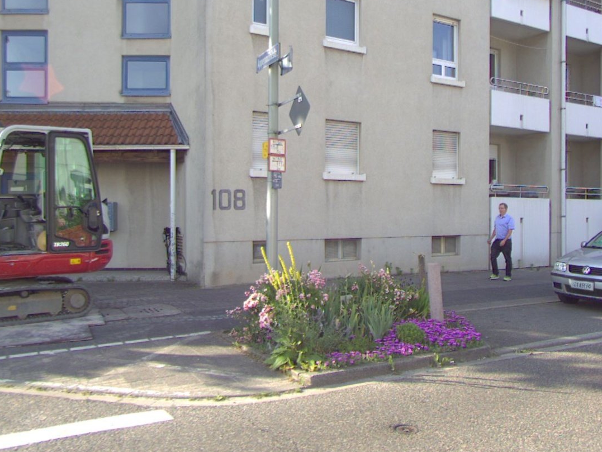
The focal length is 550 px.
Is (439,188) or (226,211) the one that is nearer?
(226,211)

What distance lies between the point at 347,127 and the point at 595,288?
590 cm

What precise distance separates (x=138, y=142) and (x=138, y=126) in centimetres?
59

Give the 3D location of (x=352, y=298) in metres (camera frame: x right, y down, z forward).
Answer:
(0.68, 0.91, 7.25)

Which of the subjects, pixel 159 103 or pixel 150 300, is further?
pixel 159 103

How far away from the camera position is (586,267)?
29.2 ft

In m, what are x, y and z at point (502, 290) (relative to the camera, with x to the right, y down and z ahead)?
(3.80, 1.16, 10.51)

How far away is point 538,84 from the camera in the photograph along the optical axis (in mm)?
15810

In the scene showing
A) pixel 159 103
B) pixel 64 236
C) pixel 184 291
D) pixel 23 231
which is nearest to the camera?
pixel 64 236

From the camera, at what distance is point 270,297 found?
20.4 ft

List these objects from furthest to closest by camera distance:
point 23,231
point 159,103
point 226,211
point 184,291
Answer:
point 159,103, point 226,211, point 184,291, point 23,231

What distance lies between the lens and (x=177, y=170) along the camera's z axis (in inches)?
458

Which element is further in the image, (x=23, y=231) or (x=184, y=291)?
(x=184, y=291)

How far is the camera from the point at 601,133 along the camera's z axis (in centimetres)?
1727

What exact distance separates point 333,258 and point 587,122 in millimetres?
10027

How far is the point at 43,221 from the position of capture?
7.36 metres

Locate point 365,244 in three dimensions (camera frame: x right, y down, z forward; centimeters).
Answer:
(146, 40, 1254)

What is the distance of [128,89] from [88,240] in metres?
5.81

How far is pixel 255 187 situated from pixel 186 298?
2.90 meters

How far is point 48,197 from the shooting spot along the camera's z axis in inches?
282

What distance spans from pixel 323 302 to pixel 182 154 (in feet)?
19.5

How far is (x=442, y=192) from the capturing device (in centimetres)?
1377

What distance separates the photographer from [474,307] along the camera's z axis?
8818 mm
